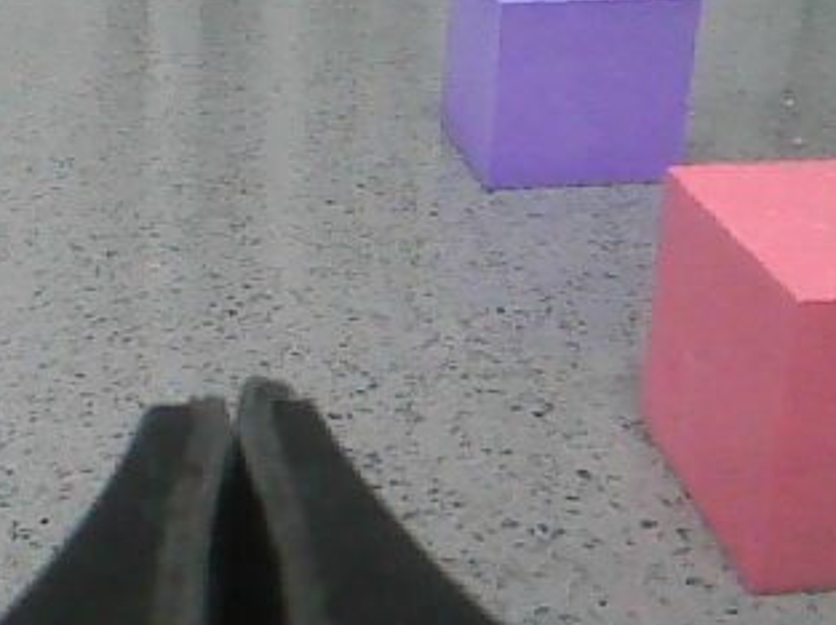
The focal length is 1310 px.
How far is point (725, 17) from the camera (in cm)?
57.8
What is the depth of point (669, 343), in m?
0.266
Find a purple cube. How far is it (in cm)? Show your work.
Pixel: (572, 44)
Endpoints: (447, 70), (690, 70)
Span in pixels = 690 - 447 = 243 px
True span ~ 7.7 cm
Depth = focal length * true span / span in pixels = 1310 * 7.7 / 243 = 41.5 cm
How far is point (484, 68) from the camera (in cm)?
39.9
